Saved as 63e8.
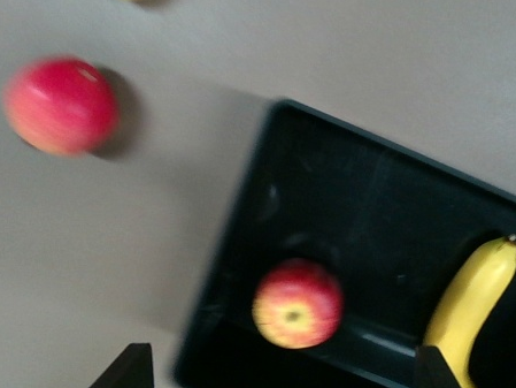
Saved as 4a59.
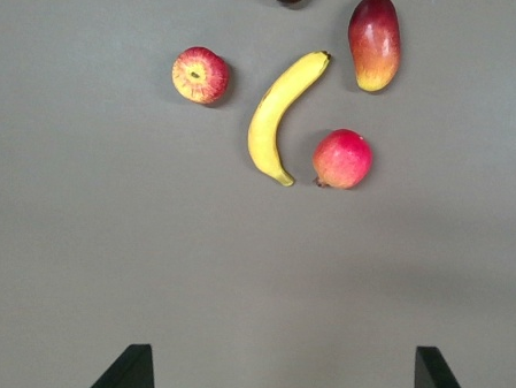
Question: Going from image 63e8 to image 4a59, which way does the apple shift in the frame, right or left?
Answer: left

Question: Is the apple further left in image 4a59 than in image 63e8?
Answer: yes

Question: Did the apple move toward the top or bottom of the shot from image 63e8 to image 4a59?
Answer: top

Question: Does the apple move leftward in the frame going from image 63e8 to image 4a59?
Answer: yes

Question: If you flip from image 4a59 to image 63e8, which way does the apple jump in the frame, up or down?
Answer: down

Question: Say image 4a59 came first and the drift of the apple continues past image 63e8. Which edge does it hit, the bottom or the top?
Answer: the bottom

